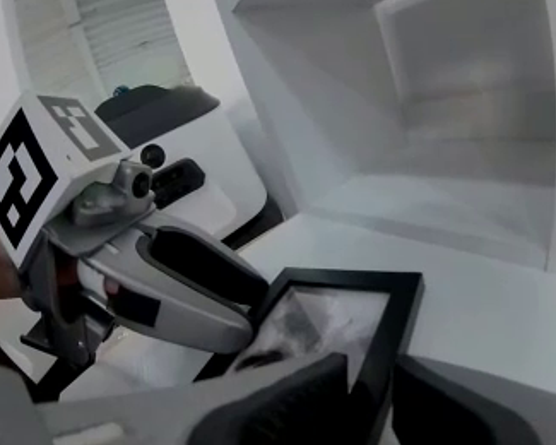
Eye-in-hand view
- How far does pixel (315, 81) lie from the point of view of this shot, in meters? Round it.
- approx. 0.30 m
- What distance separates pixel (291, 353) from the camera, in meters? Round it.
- approx. 0.15 m
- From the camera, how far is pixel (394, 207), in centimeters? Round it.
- approx. 22 cm
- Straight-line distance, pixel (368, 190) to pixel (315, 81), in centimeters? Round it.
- approx. 15 cm
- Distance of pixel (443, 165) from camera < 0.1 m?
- no
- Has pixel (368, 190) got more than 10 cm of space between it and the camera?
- yes
